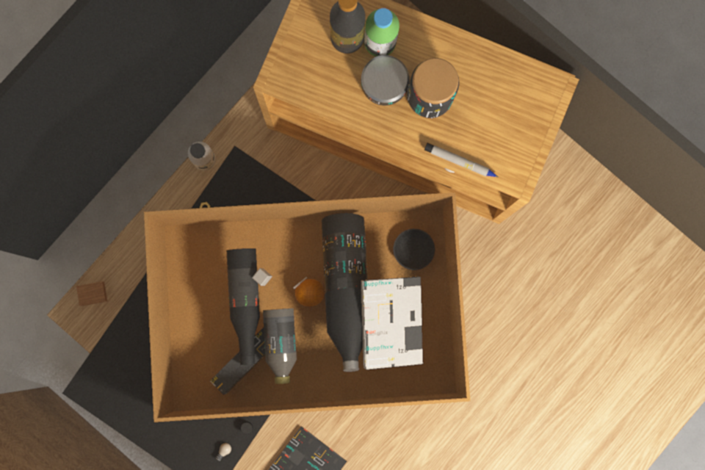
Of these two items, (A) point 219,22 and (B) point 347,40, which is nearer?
(B) point 347,40

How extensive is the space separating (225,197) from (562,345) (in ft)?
2.536

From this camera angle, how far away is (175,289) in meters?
2.430

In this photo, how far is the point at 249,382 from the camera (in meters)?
2.414

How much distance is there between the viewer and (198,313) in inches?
95.52

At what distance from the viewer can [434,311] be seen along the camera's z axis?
7.976 ft

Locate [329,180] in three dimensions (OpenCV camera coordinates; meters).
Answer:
(-0.049, -0.116, 2.458)

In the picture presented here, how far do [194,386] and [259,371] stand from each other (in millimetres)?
139

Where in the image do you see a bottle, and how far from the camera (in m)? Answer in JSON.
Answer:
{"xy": [381, 32], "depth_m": 1.947}

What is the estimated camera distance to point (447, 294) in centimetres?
243.4

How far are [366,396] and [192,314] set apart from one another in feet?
1.322

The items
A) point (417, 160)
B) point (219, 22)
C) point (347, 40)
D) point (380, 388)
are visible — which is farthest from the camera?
point (219, 22)

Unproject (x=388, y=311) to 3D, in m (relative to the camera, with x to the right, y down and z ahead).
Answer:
(0.070, 0.149, 2.274)

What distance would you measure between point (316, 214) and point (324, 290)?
17.7 centimetres

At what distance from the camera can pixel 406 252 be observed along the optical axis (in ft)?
7.997

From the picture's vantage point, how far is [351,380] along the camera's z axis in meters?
2.416

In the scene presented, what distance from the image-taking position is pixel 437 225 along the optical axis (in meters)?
2.447

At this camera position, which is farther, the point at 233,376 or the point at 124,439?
the point at 124,439
